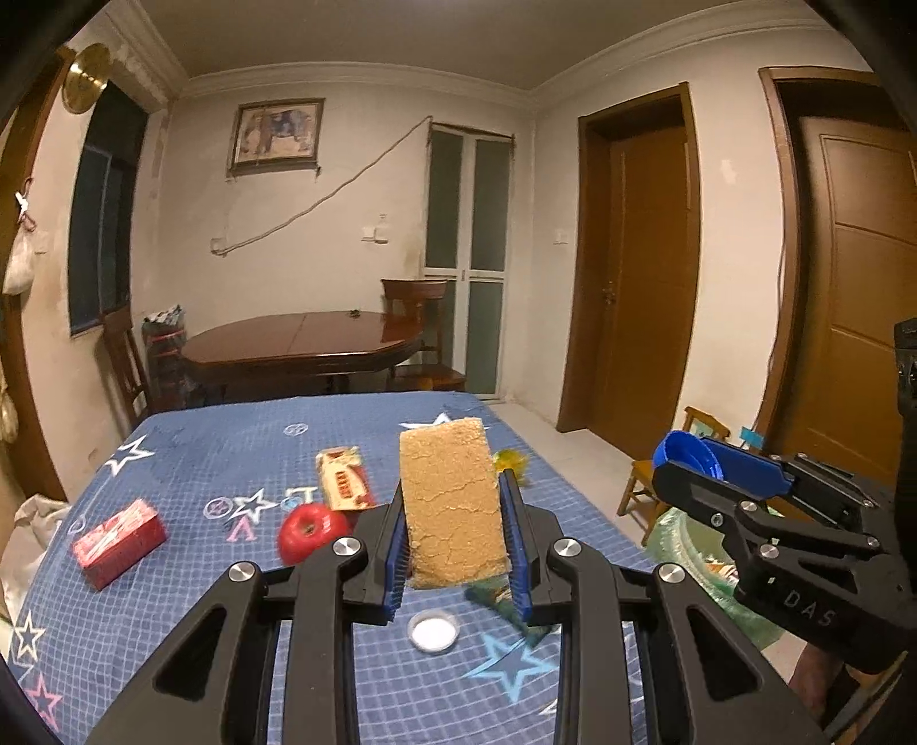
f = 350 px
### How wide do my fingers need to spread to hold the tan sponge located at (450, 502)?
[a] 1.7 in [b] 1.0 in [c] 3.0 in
b

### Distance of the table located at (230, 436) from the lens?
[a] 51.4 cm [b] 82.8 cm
a

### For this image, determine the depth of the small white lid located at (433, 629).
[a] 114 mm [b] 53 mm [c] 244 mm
c

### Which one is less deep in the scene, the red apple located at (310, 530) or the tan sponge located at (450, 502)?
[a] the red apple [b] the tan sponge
b

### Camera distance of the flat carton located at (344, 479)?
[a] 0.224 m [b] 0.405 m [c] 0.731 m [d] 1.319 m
b

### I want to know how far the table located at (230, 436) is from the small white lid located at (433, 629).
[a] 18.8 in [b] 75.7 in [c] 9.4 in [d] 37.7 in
a

